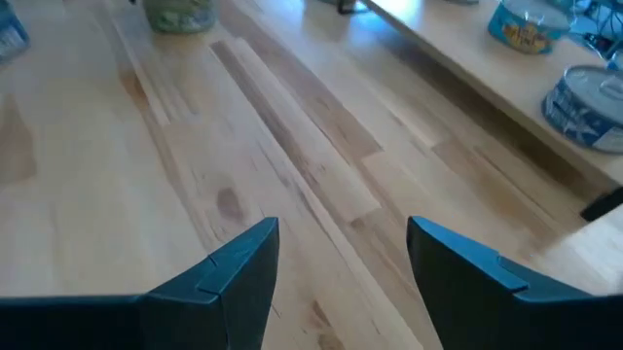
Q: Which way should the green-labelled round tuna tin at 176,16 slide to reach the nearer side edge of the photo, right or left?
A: Left
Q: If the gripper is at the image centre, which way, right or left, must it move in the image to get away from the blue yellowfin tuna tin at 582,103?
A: Left
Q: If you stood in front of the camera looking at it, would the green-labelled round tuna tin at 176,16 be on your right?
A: Yes
